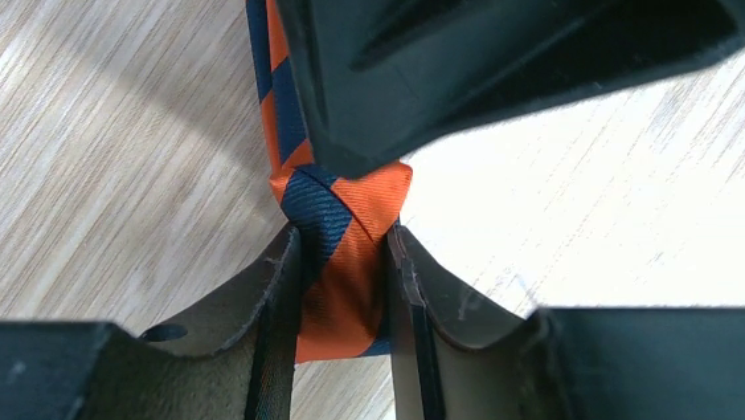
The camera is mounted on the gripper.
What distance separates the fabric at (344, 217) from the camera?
About 5.2 inches.
